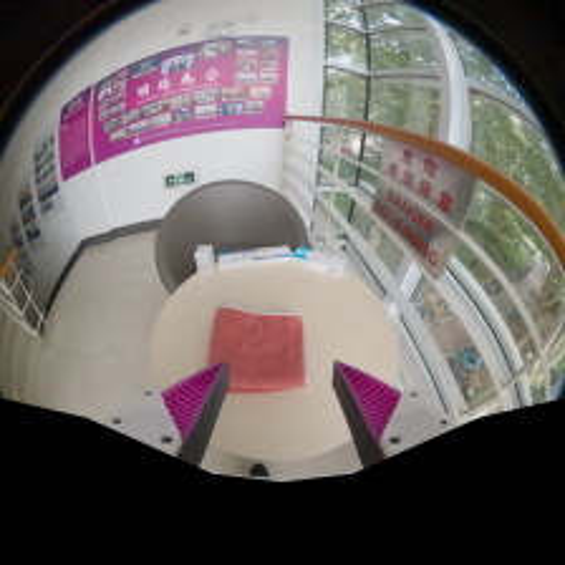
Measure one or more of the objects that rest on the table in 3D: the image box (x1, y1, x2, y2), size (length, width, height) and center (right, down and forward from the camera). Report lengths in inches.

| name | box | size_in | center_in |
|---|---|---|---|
| red cloth | [209, 308, 305, 393] | [7.5, 7.0, 1.8] | [-2.2, 5.5, 17.0] |

